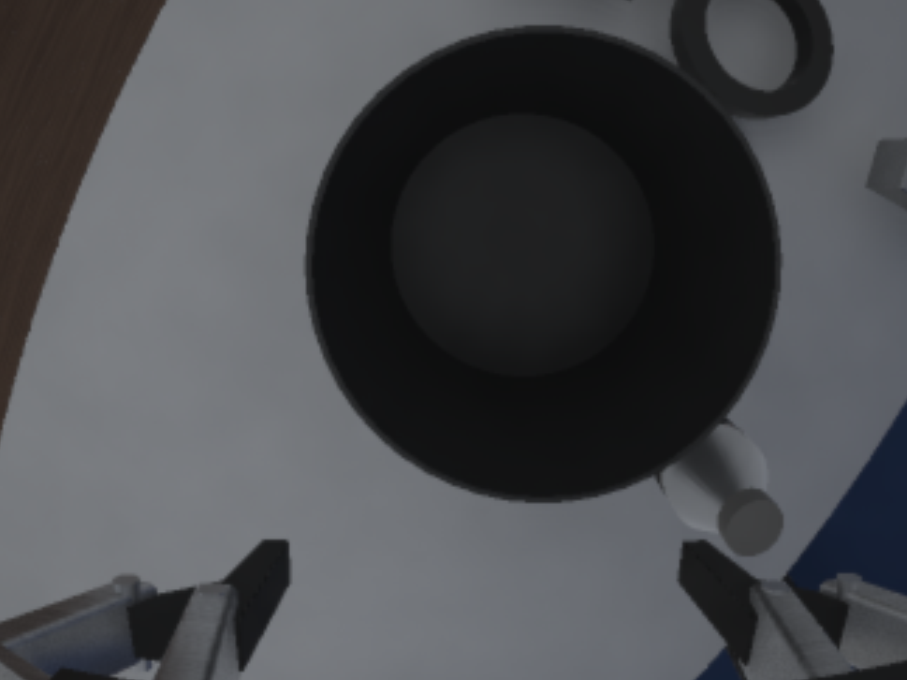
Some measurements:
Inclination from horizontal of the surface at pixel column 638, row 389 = 82°
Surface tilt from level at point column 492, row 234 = 0°
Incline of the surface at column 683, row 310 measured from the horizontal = 82°
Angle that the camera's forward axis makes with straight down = 13°
